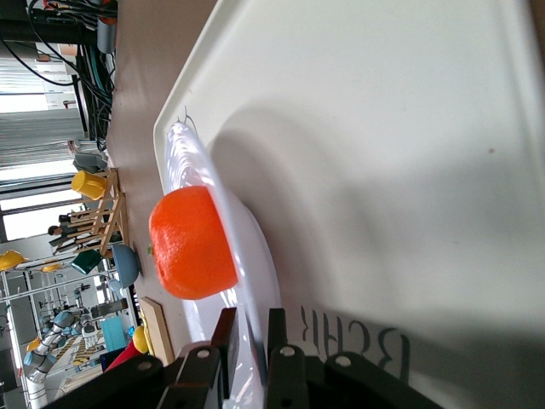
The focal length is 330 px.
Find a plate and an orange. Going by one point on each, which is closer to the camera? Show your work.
Plate: at (188, 162), depth ~ 22.5 cm
Orange: at (192, 253), depth ~ 18.1 cm
Compare the depths: 18.1 < 22.5
Closer to the camera: orange
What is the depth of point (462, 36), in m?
0.089
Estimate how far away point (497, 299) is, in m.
0.095
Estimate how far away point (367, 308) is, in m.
0.144
